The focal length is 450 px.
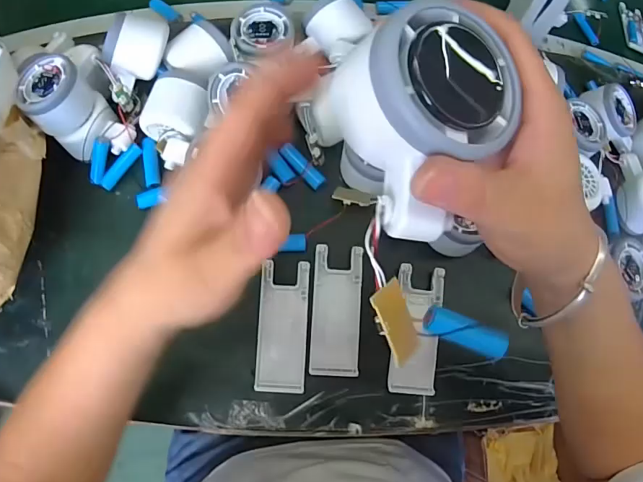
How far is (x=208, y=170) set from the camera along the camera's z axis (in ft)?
0.560

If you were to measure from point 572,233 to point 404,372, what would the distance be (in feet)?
0.727

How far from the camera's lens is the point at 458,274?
0.373 meters

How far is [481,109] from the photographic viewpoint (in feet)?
0.464

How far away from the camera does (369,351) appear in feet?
1.181

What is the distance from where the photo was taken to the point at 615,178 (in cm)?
41.2

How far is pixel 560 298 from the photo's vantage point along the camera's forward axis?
0.191m

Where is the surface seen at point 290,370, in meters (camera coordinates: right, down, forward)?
(-0.024, 0.104, 0.347)

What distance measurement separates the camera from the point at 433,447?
18.89 inches

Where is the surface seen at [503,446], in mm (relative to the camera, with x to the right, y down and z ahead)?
(441, 465, 901)

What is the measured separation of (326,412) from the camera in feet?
1.128

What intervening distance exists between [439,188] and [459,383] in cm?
27.5

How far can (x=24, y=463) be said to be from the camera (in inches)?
7.53

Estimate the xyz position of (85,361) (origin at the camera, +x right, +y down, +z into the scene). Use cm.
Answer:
(-11.7, 6.0, 19.4)
